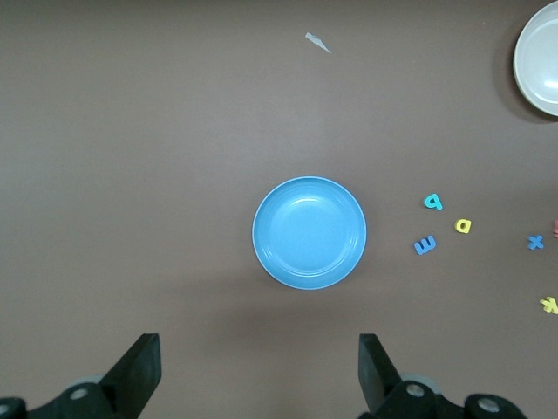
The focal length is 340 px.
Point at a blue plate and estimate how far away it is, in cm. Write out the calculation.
Position in the image: (309, 230)
Edge pixels: (269, 273), (349, 192)
Span in the image = √((349 - 269)² + (273 - 192)²) = 114 px
Actual span ≈ 19.7 cm
Distance from the camera = focal length · actual span / span in the image = 340 · 19.7 / 114 = 58.8 cm
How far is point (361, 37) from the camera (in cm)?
58.9
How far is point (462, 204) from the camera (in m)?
0.612
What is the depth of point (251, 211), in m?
0.607
